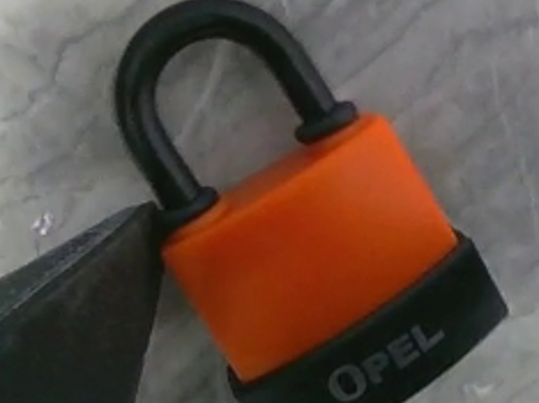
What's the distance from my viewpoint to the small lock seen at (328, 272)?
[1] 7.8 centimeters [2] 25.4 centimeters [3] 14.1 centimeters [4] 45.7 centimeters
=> 3
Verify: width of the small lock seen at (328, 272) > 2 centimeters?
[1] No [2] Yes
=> 2
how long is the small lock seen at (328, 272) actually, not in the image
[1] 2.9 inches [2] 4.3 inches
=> 1
